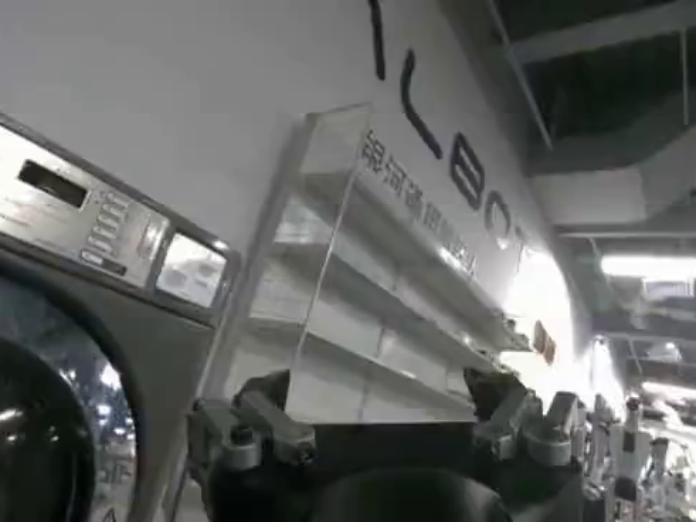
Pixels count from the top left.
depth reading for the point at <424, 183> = 316 centimeters
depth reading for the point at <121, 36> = 153 centimeters
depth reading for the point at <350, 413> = 252 centimeters
